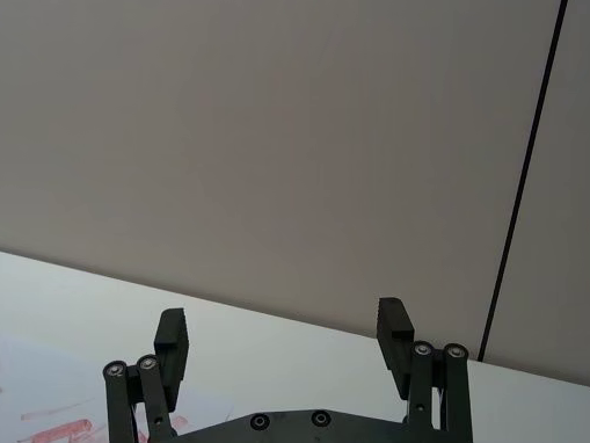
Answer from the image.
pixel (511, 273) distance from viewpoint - 438 millimetres
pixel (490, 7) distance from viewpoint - 369 millimetres
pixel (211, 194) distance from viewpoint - 479 millimetres
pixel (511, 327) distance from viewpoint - 455 millimetres
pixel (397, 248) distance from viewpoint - 454 millimetres
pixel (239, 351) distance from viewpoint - 427 millimetres
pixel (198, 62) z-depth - 439 millimetres
